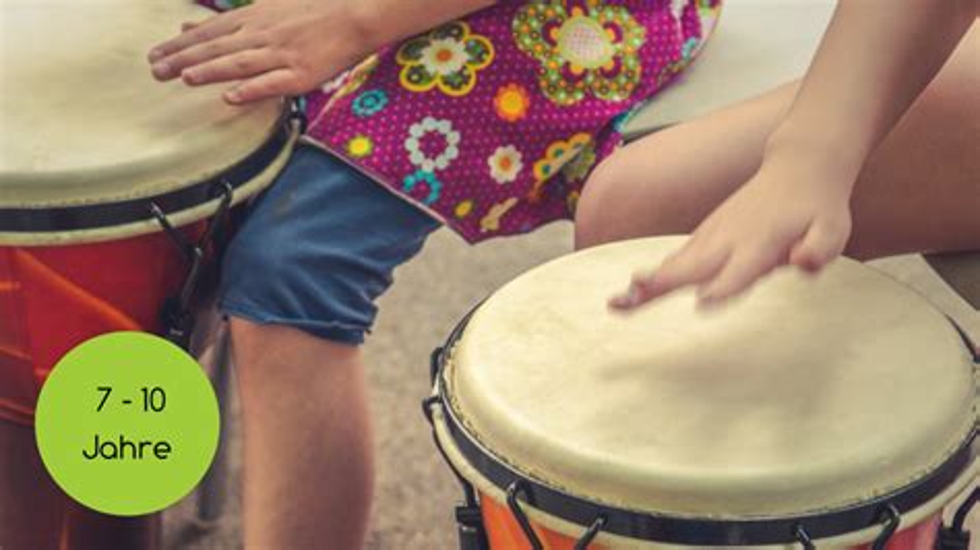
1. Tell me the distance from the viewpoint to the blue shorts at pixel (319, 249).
About 1.662 m.
